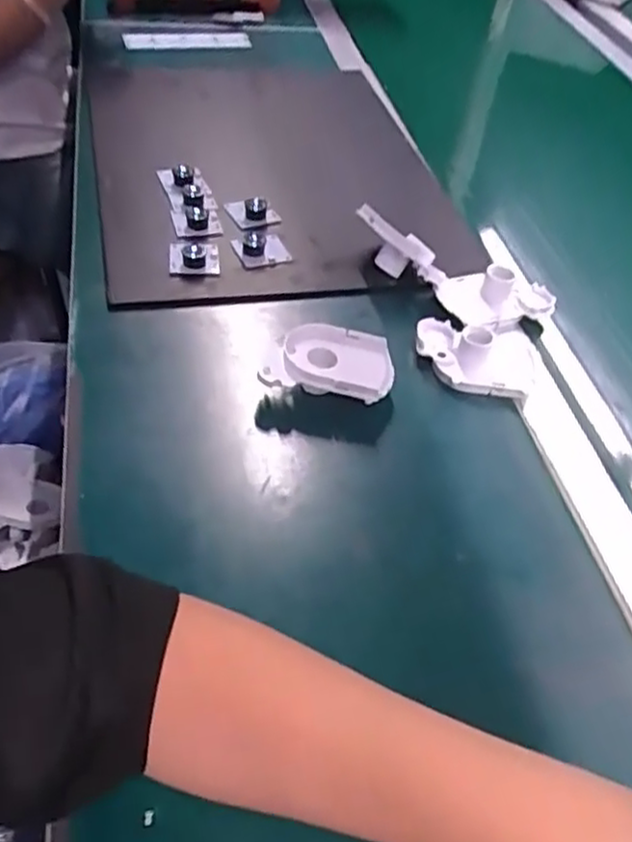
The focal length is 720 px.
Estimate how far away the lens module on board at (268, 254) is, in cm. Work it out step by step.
Endpoints: (235, 254), (286, 248)
Real span ≈ 4.8 cm
Span in the image = √((286 − 235)² + (254 − 248)²) = 51 px
Distance from the camera = focal length × real span / span in the image = 720 × 4.8 / 51 = 67.8 cm
